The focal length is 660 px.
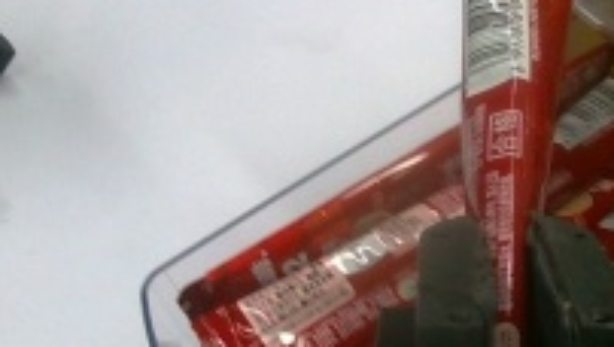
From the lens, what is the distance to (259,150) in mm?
290

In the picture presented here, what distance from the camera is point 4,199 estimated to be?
0.276 metres

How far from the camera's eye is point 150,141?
29.7cm

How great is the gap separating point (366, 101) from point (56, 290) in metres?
0.150

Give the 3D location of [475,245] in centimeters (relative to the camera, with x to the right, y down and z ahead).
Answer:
(2.4, 1.0, 9.0)

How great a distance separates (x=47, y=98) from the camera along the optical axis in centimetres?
32.1

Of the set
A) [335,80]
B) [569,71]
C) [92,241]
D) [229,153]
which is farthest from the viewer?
[335,80]

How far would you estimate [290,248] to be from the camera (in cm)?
16.9

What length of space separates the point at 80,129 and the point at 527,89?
237mm

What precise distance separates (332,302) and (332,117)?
152 millimetres

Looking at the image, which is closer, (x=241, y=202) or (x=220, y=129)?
(x=241, y=202)

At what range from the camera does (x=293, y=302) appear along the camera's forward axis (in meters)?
0.163

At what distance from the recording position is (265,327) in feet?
0.529

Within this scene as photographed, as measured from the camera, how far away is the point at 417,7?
1.218ft

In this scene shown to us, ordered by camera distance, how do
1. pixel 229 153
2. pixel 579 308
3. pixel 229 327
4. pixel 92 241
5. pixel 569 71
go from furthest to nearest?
pixel 229 153 → pixel 92 241 → pixel 569 71 → pixel 229 327 → pixel 579 308

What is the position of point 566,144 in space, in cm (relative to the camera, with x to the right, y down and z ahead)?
(7.5, -0.9, 18.2)

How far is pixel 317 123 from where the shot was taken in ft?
0.986

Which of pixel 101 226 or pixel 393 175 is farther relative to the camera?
pixel 101 226

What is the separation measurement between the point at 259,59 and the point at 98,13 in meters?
0.093

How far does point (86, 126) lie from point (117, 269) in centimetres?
8.4

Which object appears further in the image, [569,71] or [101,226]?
[101,226]

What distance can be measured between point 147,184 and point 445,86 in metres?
0.142

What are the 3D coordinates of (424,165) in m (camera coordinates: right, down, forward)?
(0.032, -0.002, 0.178)
